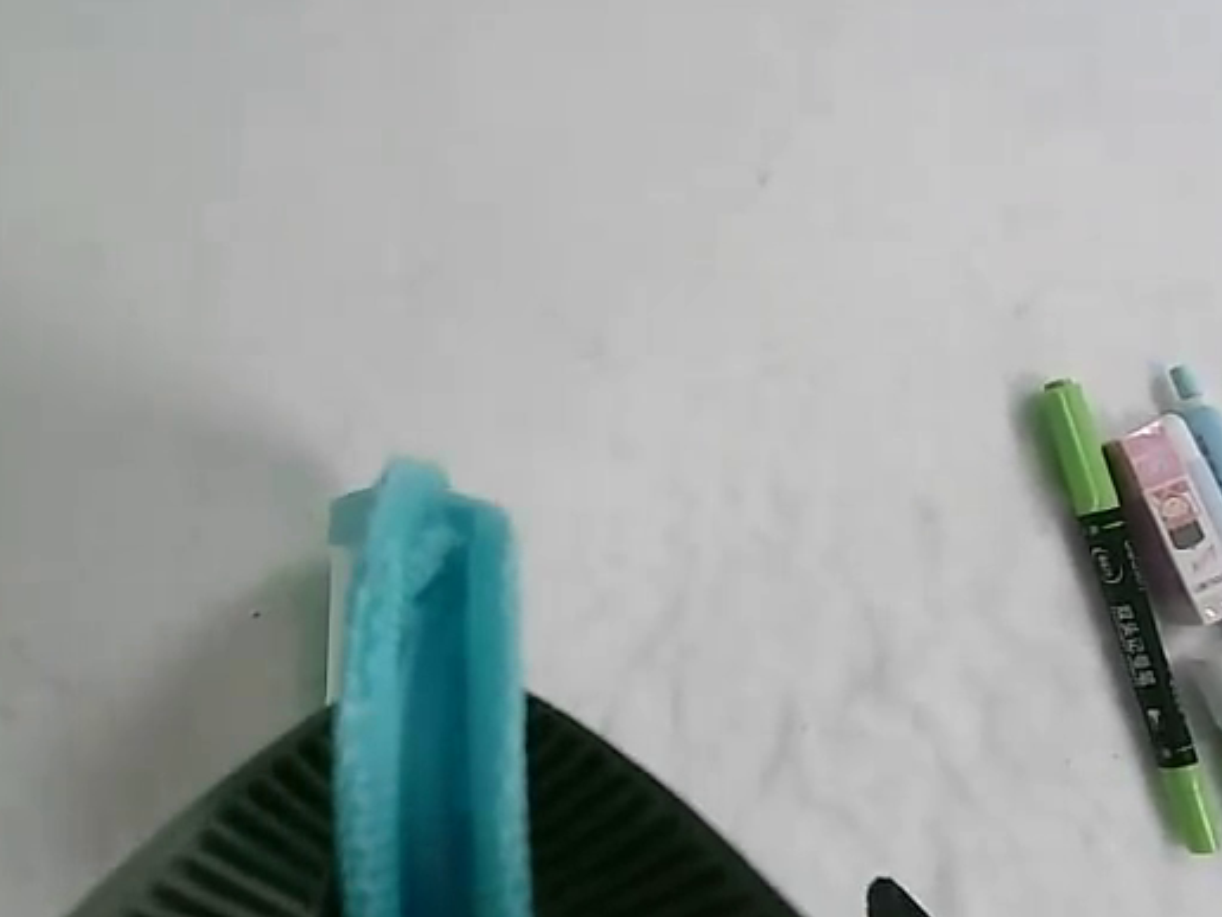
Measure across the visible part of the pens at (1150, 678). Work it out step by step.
Real size ≈ 13.4 cm
Endpoints: (1053, 381), (1208, 852)
Apparent size = √((1208 − 1053)² + (852 − 381)²) = 496 px
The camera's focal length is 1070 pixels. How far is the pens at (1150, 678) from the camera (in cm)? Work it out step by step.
Depth = focal length × real size / apparent size = 1070 × 13.4 / 496 = 28.9 cm
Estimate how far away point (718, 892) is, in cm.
8.8
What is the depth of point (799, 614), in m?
0.296
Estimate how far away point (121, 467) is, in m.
0.291
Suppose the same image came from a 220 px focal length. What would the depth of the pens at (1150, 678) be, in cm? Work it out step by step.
Depth = focal length × real size / apparent size = 220 × 13.4 / 496 = 5.9 cm
